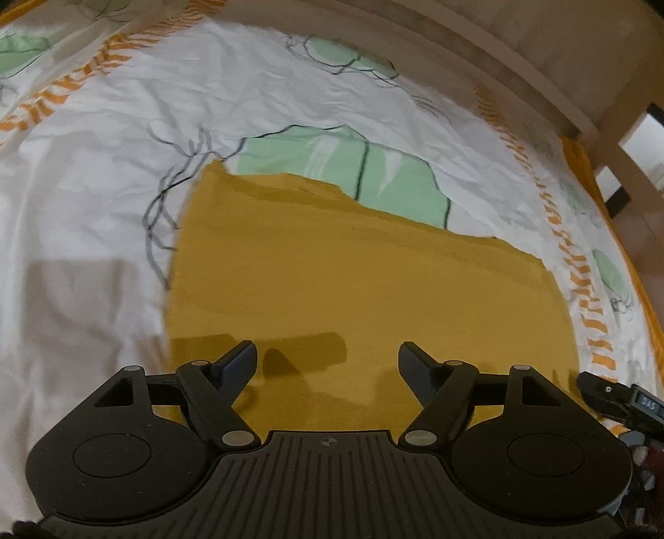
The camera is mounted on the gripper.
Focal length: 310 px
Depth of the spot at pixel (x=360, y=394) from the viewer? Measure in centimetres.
17.0 cm
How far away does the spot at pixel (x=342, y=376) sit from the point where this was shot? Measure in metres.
0.173 m
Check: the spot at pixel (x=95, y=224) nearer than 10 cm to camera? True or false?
False
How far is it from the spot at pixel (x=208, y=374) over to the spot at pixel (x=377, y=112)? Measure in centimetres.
42.9 cm
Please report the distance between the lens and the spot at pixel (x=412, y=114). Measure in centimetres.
42.6 cm
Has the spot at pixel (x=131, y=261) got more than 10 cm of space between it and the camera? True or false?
True
